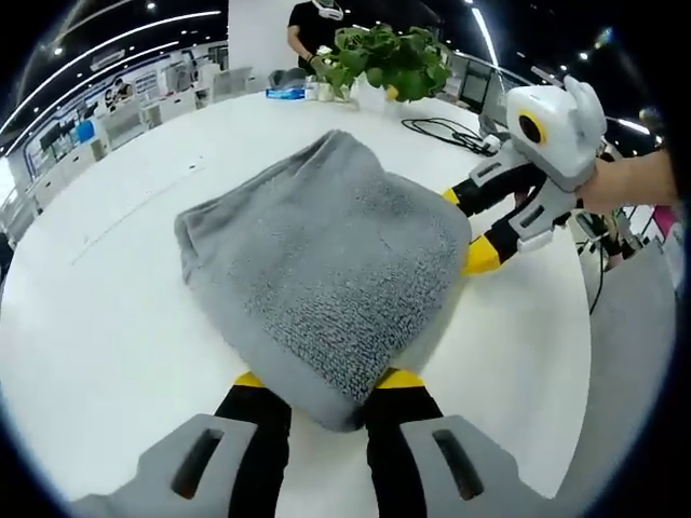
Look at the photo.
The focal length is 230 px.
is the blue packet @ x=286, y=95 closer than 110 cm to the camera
Yes
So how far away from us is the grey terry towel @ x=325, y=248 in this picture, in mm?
128 mm
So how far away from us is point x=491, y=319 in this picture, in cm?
15.2 cm
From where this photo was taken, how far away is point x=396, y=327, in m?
0.099 m
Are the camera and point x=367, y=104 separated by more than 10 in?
Yes
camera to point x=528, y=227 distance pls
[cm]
12.6 cm
